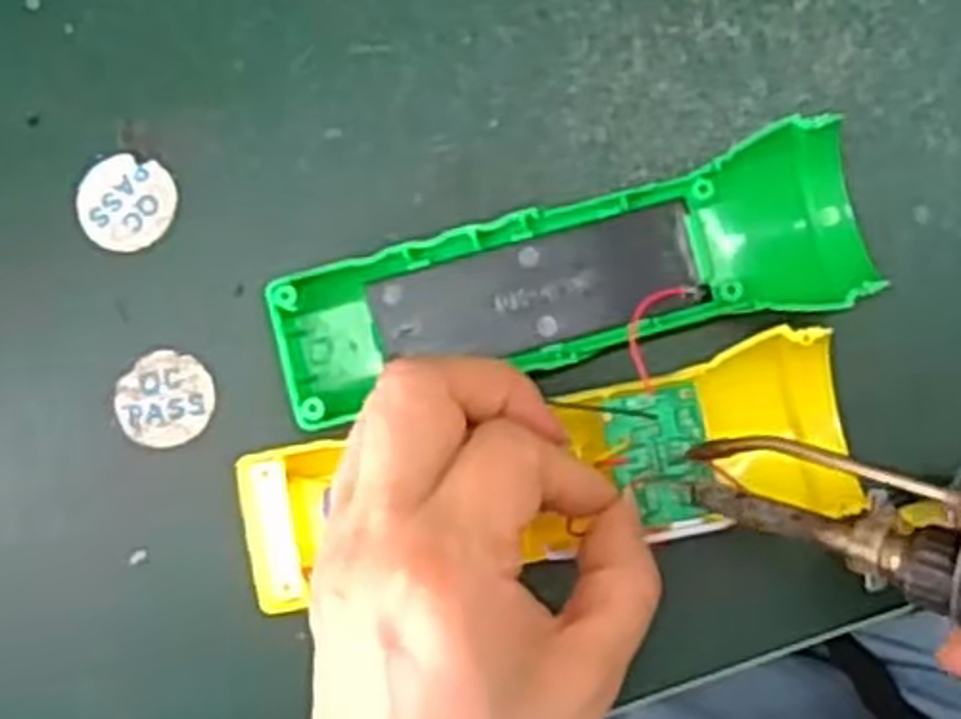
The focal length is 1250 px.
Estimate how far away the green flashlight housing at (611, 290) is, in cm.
34.5
